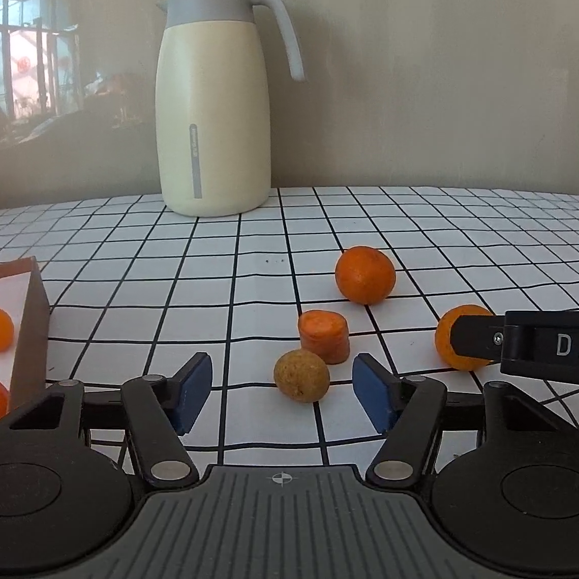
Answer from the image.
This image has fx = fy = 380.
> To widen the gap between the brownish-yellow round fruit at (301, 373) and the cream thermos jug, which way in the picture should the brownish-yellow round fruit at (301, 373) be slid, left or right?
Right.
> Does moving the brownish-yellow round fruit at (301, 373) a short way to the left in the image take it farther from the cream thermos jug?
No.
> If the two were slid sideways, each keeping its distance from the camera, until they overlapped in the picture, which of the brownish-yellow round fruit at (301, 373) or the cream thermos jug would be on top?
The brownish-yellow round fruit.
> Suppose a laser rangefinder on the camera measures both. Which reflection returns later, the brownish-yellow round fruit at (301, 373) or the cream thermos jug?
The cream thermos jug.
